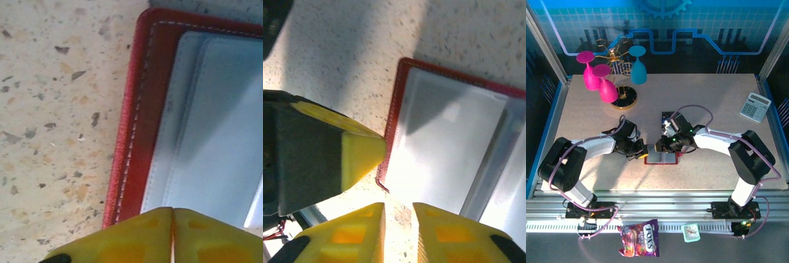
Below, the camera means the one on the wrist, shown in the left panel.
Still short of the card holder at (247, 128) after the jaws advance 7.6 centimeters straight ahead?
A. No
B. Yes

A

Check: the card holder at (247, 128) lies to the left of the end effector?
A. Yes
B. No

B

